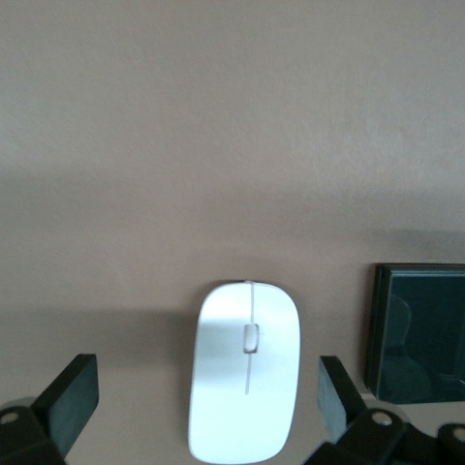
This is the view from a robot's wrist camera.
**Question:** to reach the mouse @ x=245, y=383 do the jaws go right?
1) No
2) Yes
**Answer:** 2) Yes

**Question:** I need the approach-axis distance from the fingertips to the mouse @ x=245, y=383.
1) 1.4 centimeters
2) 0.4 centimeters
3) 0.8 centimeters
4) 2.6 centimeters
**Answer:** 4) 2.6 centimeters

**Question:** Looking through the gripper camera, what's the vertical distance between the gripper's aim line and the mouse @ x=245, y=383?
**Answer:** Down 1.5 centimeters

